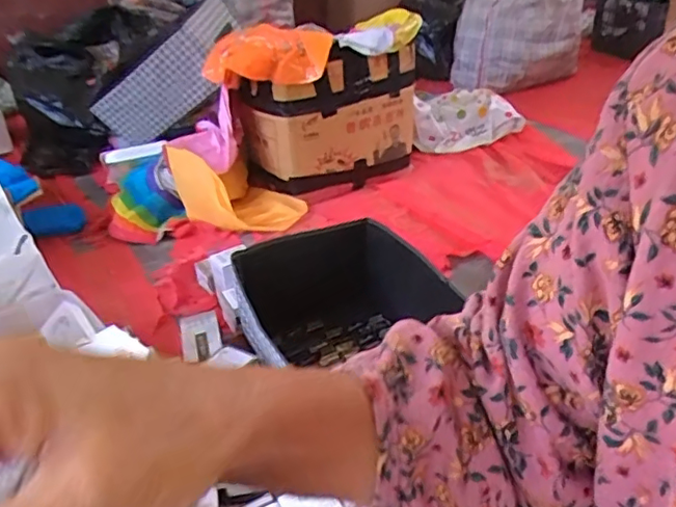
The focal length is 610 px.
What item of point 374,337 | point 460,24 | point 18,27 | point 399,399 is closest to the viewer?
point 399,399

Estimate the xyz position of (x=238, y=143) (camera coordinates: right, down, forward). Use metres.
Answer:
(-0.261, -0.287, 1.606)

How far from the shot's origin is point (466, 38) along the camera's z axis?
95.24 inches

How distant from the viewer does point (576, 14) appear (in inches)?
93.72

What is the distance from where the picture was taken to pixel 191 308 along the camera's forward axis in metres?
1.28

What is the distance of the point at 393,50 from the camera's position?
1.64 m

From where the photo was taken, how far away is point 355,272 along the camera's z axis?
1210 millimetres

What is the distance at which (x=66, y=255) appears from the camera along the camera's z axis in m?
1.41

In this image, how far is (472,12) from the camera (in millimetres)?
2402

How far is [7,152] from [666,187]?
214.1 cm

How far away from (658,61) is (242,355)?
845 millimetres

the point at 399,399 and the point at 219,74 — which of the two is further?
the point at 219,74

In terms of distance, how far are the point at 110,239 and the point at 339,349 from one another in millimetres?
686

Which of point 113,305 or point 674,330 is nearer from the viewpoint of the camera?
point 674,330

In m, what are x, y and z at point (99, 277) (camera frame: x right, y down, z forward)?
(-0.526, 0.054, 1.351)

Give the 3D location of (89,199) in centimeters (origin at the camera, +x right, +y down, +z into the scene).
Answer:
(-66.9, -14.4, 165.3)

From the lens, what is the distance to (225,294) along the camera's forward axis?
47.45 inches

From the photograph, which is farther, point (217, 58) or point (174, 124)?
point (174, 124)

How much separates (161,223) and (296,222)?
34.4 cm

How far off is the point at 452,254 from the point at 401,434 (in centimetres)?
114.3

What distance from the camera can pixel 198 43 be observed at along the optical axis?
1675 millimetres

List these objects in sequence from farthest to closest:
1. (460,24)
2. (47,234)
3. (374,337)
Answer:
1. (460,24)
2. (47,234)
3. (374,337)

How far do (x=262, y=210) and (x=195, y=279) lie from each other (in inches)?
11.24
